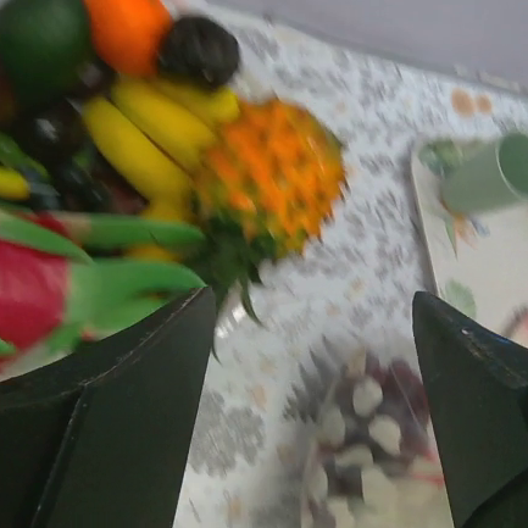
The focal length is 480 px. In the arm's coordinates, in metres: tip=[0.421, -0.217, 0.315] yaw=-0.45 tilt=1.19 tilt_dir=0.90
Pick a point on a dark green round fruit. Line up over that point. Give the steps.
Dark green round fruit: at (37, 32)
Where the gripper would land: (145, 341)
Gap right in the image ≈ -0.102 m
Gap up in the image ≈ 0.175 m
Image right, in the arm's axes = (cos(yaw), sin(yaw)) = (cos(-0.45), sin(-0.45)) = (0.900, -0.435)
Image up, in the arm's axes = (-sin(yaw), cos(yaw)) = (0.435, 0.900)
Move = gap right × image right + gap up × image up = -0.102 × (0.900, -0.435) + 0.175 × (0.435, 0.900) = (-0.016, 0.202) m
New position = tip + move = (0.421, -0.217) + (-0.016, 0.202) = (0.405, -0.015) m
Distance to move = √((-0.016)² + 0.202²) = 0.203 m
Lined up to begin with (within 0.02 m)? 0.203 ≥ 0.02, so no
